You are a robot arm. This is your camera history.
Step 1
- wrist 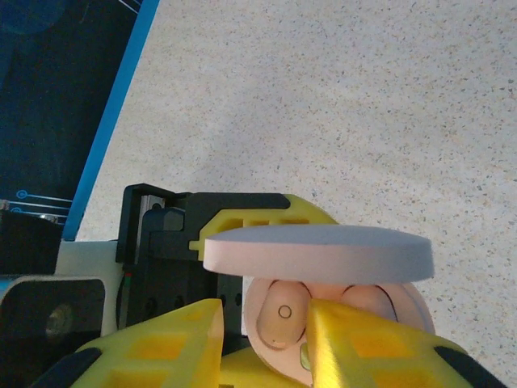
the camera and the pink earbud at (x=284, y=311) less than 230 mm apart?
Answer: Yes
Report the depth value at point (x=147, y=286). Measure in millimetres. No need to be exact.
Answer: Roughly 124 mm
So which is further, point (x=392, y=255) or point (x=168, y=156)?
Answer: Point (x=168, y=156)
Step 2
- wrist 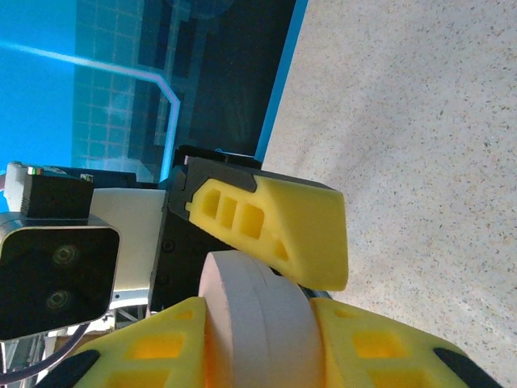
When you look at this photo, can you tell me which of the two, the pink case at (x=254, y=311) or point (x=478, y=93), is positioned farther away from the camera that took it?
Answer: Point (x=478, y=93)
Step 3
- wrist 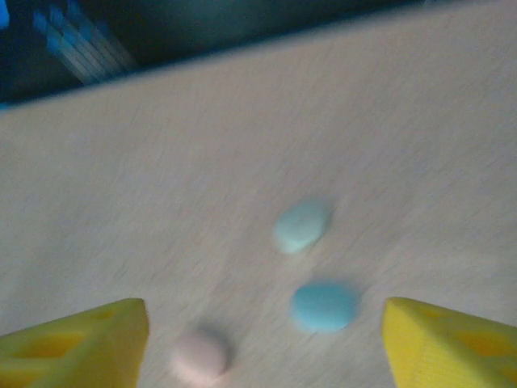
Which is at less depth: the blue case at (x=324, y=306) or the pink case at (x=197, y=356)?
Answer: The blue case
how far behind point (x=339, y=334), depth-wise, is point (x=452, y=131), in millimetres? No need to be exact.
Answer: Roughly 46 mm
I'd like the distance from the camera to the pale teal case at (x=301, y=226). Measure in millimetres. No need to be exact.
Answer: Roughly 325 mm
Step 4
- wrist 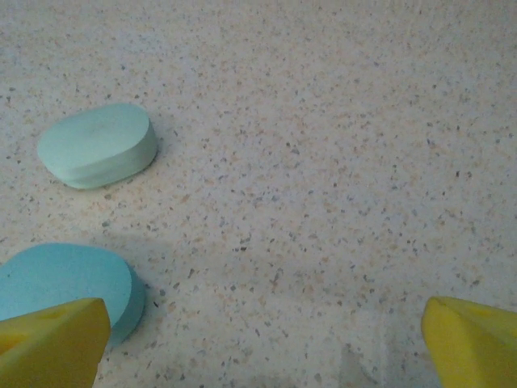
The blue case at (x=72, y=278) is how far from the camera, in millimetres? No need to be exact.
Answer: Roughly 123 mm
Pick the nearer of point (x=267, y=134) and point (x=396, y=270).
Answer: Point (x=396, y=270)
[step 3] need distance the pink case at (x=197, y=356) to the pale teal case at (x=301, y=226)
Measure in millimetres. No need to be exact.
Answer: Roughly 174 mm
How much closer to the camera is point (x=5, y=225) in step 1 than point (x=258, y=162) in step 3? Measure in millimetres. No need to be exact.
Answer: 330 mm
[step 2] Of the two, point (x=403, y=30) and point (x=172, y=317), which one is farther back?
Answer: Point (x=403, y=30)
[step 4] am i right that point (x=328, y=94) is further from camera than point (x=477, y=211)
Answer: Yes
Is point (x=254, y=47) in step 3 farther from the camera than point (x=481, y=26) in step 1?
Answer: Yes
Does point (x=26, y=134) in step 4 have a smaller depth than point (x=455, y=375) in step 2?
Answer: No
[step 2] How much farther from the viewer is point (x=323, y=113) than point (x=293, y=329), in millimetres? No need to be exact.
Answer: Roughly 470 mm
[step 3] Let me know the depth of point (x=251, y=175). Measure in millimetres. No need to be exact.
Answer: Roughly 404 mm
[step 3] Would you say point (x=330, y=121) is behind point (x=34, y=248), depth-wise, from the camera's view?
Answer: No
